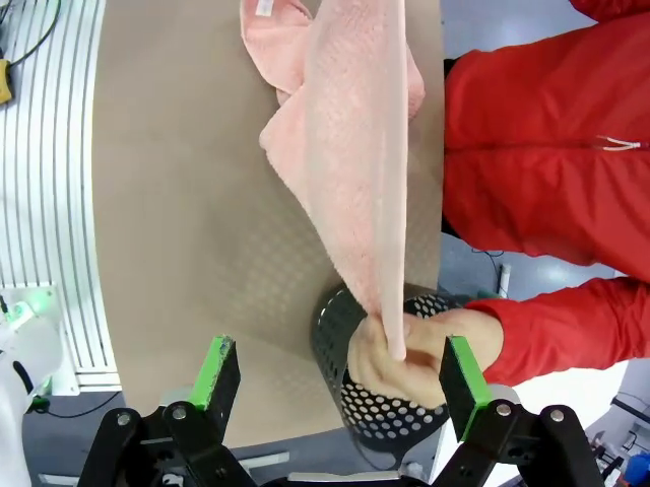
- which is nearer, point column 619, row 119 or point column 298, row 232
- point column 619, row 119
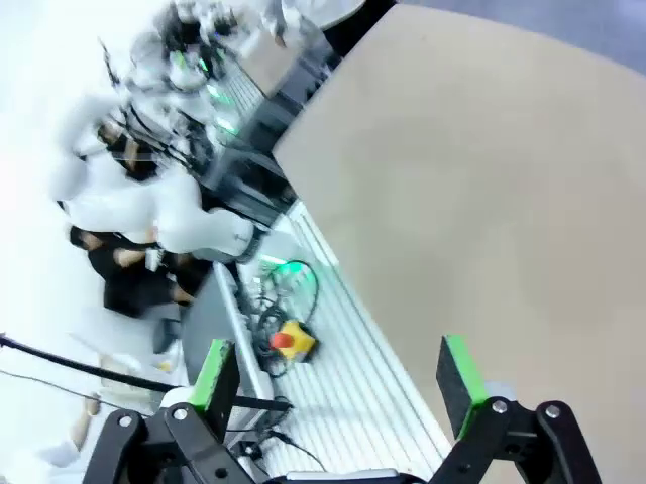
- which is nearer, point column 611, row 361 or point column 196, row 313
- point column 611, row 361
